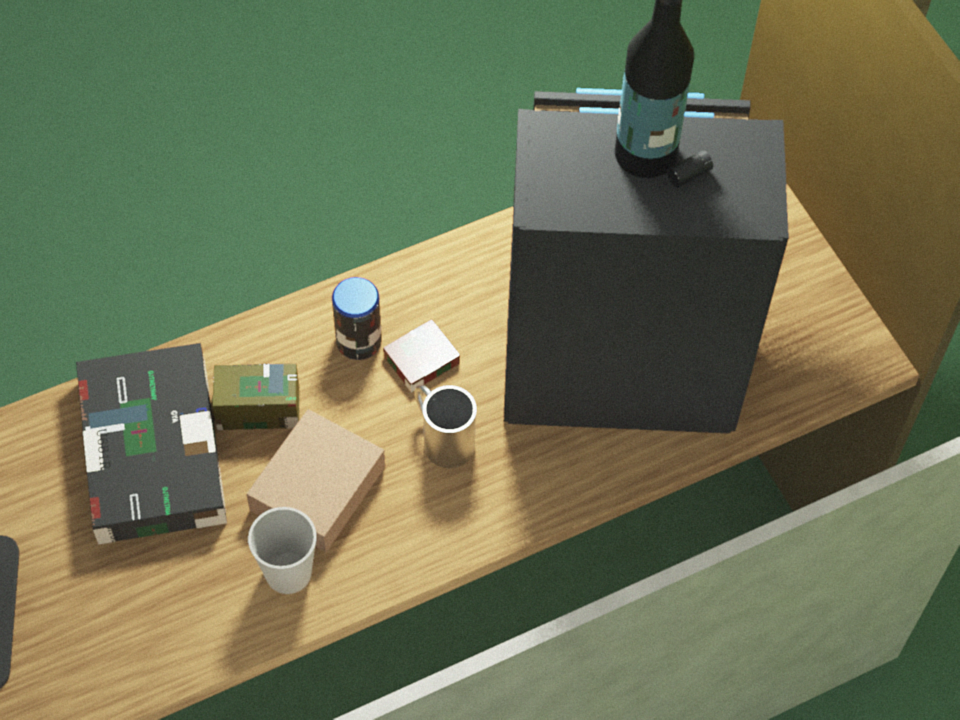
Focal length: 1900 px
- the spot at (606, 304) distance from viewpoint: 2.38 meters.
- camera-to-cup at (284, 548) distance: 2.54 meters.
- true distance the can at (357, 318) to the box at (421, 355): 0.13 meters.
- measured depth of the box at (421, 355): 2.68 meters.
